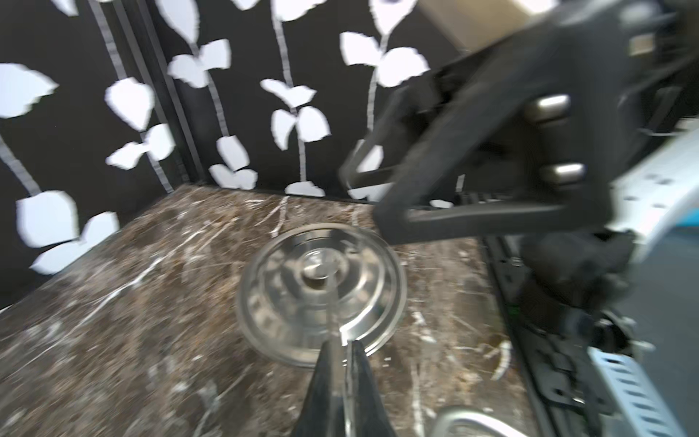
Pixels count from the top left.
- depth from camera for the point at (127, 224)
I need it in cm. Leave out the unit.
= 51.7
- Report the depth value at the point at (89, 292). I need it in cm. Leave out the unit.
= 37.9
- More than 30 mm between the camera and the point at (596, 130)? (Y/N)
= Y
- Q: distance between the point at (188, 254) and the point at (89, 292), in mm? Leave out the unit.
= 139
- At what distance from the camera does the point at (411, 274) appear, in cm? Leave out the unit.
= 40.0
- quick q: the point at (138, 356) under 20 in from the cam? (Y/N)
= Y
